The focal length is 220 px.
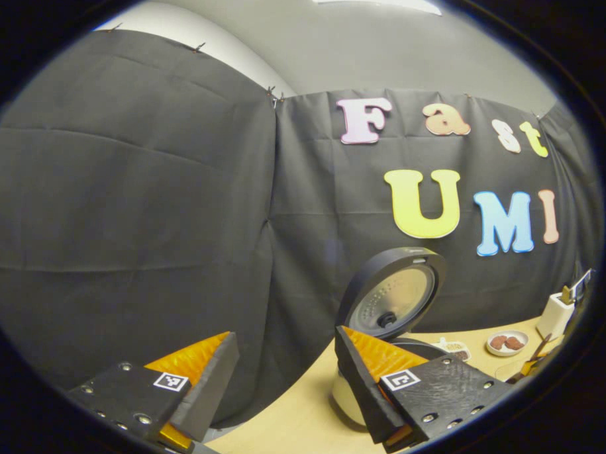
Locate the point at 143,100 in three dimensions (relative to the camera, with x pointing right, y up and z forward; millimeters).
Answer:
(-544, 507, 445)

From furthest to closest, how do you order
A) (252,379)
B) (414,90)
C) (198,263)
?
1. (414,90)
2. (252,379)
3. (198,263)

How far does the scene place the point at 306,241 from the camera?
94.7 centimetres

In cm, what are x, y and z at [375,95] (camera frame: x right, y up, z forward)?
(45.0, 87.6, 96.8)

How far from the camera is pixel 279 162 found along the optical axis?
1.08 m

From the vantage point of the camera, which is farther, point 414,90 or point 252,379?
point 414,90

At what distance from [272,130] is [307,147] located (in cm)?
29.8

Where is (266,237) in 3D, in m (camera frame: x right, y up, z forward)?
(-0.178, -0.058, 1.023)

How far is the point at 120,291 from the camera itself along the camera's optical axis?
40.5cm

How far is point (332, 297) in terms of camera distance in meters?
0.87

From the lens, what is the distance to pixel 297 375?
2.879 feet

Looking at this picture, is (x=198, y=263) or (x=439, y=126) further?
(x=439, y=126)

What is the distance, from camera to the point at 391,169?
0.86m

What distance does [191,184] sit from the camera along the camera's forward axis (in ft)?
2.20

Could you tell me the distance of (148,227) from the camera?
51.9 cm

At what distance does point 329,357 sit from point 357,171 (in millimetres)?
865

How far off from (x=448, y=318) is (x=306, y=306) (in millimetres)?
665

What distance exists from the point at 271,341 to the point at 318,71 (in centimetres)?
368.3

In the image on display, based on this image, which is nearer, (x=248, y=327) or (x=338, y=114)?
(x=248, y=327)

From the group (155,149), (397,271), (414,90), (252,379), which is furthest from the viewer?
(414,90)

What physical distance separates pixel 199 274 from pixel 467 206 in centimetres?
113.6

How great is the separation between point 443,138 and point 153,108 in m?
1.26

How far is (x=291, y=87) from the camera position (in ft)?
9.43
